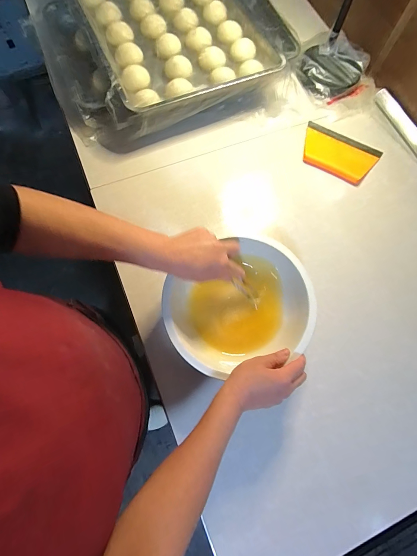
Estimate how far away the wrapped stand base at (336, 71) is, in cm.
74.1
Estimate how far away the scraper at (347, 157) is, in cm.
68.4
